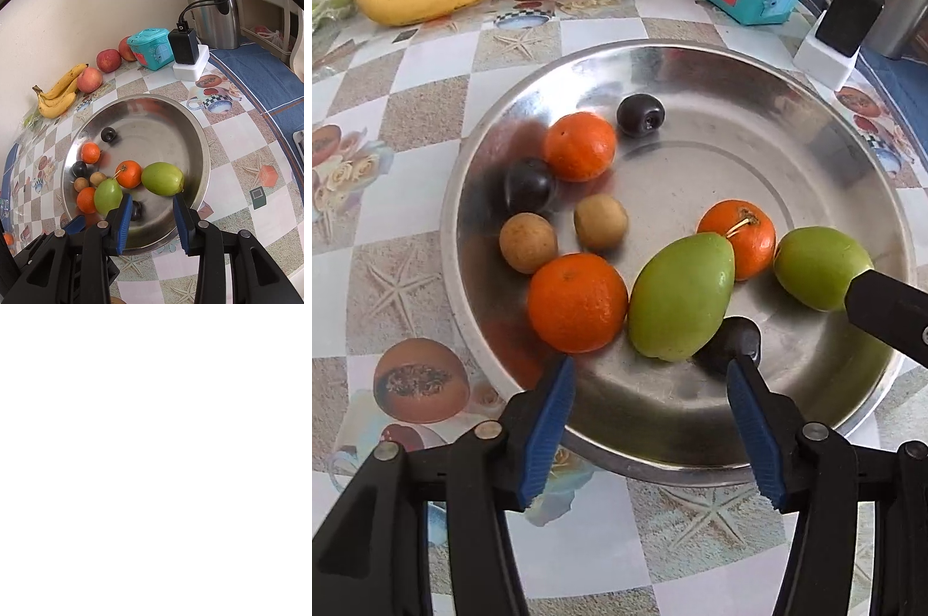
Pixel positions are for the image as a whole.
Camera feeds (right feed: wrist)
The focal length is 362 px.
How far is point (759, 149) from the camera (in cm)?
21.1
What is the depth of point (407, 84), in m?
0.199
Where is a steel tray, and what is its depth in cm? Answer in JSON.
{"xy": [759, 158], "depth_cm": 20.8}
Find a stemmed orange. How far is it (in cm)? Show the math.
Position in the image: (745, 237)
Edge pixels: (715, 203), (768, 268)
Size in the image = √((768 - 715)² + (268 - 203)²) = 84 px
Physical size ≈ 3.7 cm
Distance from the camera = focal length · physical size / size in the image = 362 · 3.7 / 84 = 15.9 cm
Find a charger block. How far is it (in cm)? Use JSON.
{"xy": [847, 17], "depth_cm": 20.5}
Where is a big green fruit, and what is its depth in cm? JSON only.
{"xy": [680, 296], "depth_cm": 13.0}
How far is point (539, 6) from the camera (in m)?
0.250
